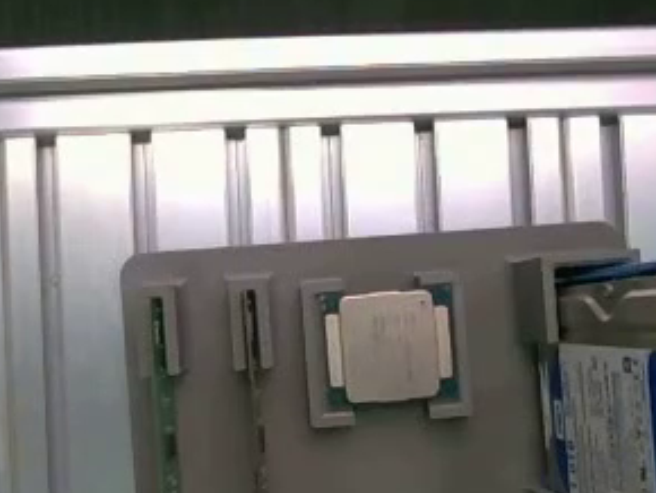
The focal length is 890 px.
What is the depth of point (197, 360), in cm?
36.4
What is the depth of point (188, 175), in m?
0.375
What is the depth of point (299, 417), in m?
0.364
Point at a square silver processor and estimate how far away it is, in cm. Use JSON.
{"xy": [385, 329], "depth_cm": 35.3}
